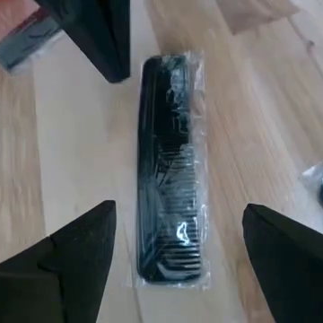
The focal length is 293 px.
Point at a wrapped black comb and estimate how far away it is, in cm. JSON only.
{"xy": [170, 166], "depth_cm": 15.0}
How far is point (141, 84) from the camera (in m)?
0.174
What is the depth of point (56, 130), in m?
0.178
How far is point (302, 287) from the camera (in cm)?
7.0
